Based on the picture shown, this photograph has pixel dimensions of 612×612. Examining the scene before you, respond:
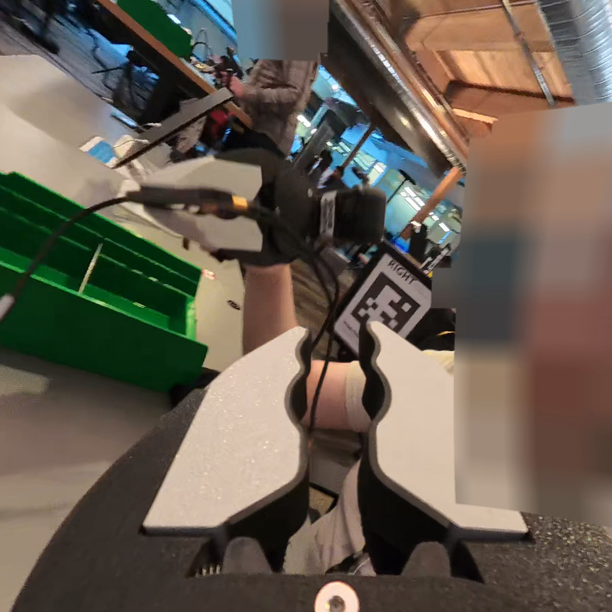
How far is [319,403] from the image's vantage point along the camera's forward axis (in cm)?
53.8

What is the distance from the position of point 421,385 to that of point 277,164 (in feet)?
0.914

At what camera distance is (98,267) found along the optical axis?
573mm

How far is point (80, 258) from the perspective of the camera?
1.846 feet

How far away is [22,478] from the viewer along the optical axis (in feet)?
1.012

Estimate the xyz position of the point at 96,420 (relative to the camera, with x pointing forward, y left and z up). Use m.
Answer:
(0.395, 0.218, -0.125)

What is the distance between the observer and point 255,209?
1.027 feet

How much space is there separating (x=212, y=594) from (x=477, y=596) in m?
0.037

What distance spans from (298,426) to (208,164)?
252 mm

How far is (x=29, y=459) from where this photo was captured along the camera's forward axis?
0.324 metres

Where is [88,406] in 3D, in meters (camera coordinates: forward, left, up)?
(0.404, 0.230, -0.112)

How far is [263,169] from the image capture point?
31.9 centimetres

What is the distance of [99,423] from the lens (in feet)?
1.291

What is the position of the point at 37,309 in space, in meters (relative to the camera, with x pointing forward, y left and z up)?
(0.385, 0.257, -0.008)

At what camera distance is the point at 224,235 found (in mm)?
302
